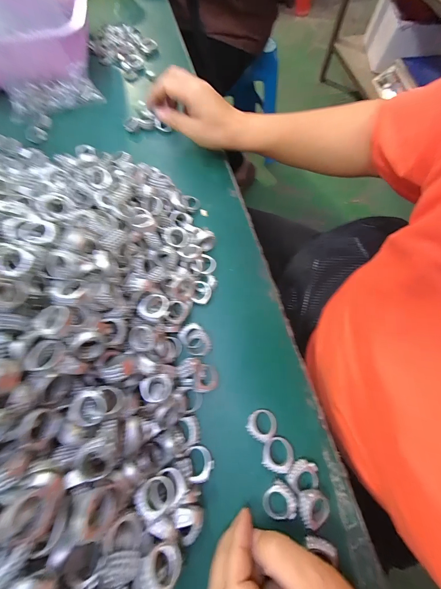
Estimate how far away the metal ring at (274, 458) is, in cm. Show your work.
Edge pixels: (278, 435), (278, 474)
Physical size ≈ 3.3 cm
Size in the image = 474 - 435 = 39 px
Focal length ≈ 260 px
Depth = focal length × physical size / size in the image = 260 × 3.3 / 39 = 22.0 cm
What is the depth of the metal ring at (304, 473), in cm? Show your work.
Edge pixels: (298, 458), (298, 492)
Physical size ≈ 2.8 cm
Size in the image = 492 - 458 = 34 px
Depth = focal length × physical size / size in the image = 260 × 2.8 / 34 = 21.4 cm
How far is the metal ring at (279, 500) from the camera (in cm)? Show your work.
Edge pixels: (279, 480), (279, 521)
Physical size ≈ 3.3 cm
Size in the image = 521 - 480 = 41 px
Depth = focal length × physical size / size in the image = 260 × 3.3 / 41 = 20.9 cm
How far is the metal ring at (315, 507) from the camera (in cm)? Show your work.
Edge pixels: (313, 488), (313, 531)
Physical size ≈ 3.3 cm
Size in the image = 531 - 488 = 43 px
Depth = focal length × physical size / size in the image = 260 × 3.3 / 43 = 20.0 cm
